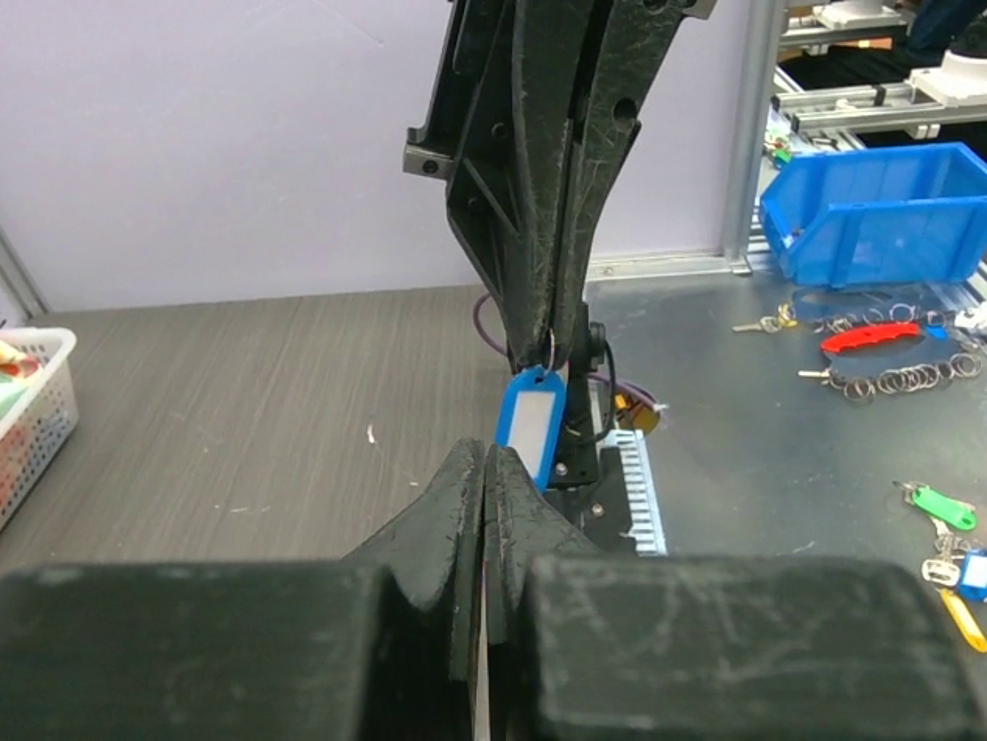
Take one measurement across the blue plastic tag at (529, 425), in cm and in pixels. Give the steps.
Physical span ≈ 2.0 cm
Opposite edges: (499, 419), (558, 431)
Span in pixels = sqrt((558 - 499)^2 + (431 - 419)^2) = 60 px
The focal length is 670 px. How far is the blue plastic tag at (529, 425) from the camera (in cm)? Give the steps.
Depth = focal length * physical span / span in pixels = 670 * 2.0 / 60 = 22.3 cm
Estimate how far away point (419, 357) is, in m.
0.813
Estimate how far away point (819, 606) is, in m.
0.033
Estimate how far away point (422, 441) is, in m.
0.699
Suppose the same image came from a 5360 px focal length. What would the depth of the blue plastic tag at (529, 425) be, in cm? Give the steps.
Depth = focal length * physical span / span in pixels = 5360 * 2.0 / 60 = 178.7 cm
